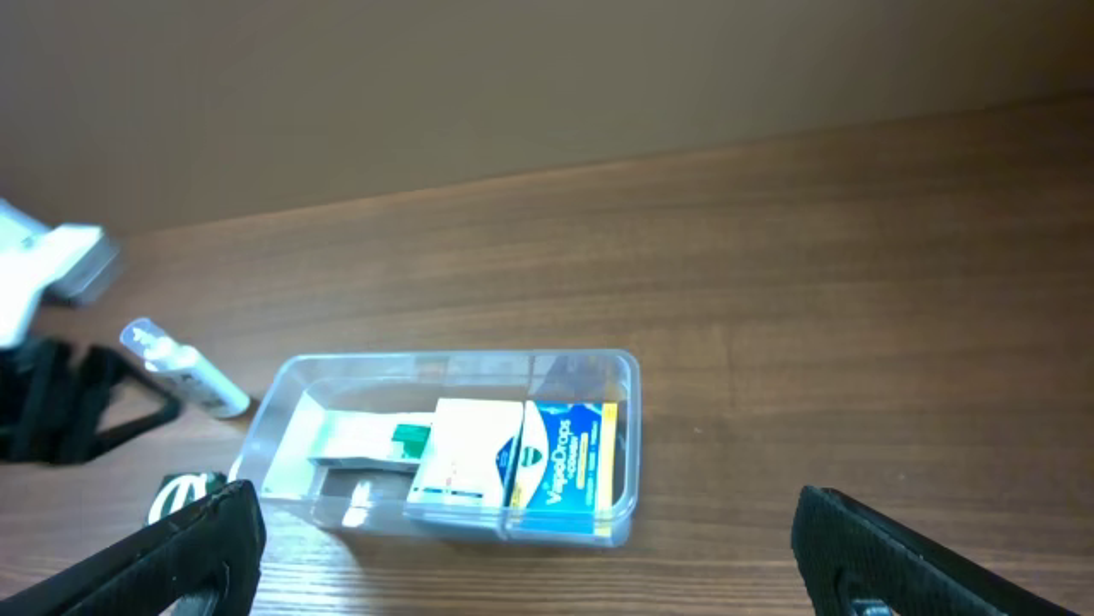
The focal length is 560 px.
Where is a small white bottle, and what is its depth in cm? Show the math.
Position in the image: (176, 361)
Endpoints: (129, 325), (238, 414)
Apparent size = √((238 − 129)² + (414 − 325)²) = 141 px
Real size ≈ 13.8 cm
Distance = focal length × real size ÷ apparent size = 560 × 13.8 ÷ 141 = 54.8 cm
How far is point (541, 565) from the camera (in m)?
0.432
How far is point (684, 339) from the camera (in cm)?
53.8
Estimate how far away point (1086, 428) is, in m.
0.414
